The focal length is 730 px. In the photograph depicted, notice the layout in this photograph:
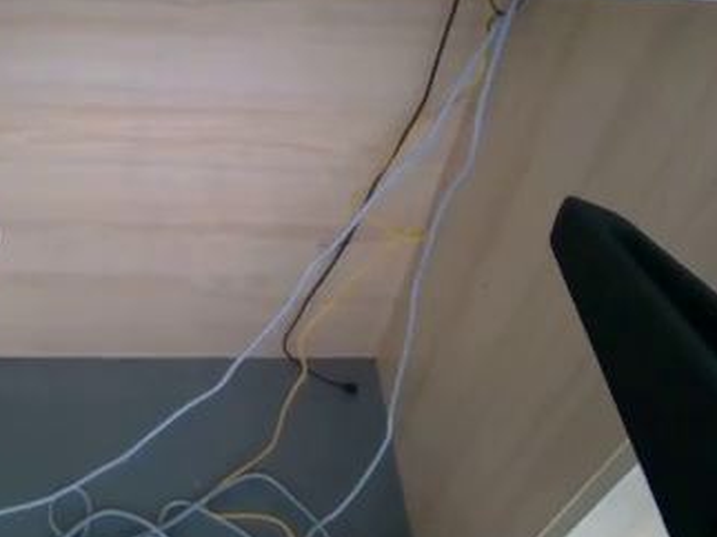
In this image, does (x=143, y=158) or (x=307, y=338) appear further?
(x=307, y=338)

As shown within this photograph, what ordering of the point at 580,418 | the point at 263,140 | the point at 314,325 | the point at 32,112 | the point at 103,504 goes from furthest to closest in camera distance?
the point at 314,325
the point at 103,504
the point at 263,140
the point at 32,112
the point at 580,418

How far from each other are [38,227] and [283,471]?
521 mm

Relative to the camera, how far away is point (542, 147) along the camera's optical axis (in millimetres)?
800

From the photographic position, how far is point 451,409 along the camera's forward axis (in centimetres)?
101.1

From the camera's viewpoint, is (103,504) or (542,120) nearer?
(542,120)

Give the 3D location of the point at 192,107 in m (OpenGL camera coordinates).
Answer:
(-0.202, 0.195, -0.893)

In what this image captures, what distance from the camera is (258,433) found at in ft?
3.90

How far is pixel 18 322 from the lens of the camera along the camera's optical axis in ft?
3.72

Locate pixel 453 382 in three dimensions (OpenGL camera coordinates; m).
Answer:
(0.119, -0.149, -1.011)

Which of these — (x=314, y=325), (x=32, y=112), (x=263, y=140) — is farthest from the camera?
(x=314, y=325)

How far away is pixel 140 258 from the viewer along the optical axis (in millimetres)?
1069

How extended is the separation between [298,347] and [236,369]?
11.1 cm

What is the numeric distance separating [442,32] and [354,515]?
70.2 cm

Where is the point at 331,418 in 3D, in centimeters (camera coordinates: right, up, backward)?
(-4.6, -24.4, -123.3)

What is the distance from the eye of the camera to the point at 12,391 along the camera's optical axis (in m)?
1.15

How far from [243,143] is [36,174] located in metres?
0.28

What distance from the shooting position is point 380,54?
34.84 inches

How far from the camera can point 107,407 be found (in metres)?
1.17

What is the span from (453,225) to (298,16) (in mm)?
338

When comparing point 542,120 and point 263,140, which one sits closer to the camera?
point 542,120

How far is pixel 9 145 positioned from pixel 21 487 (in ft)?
1.70

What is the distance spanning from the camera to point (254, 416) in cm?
120.7
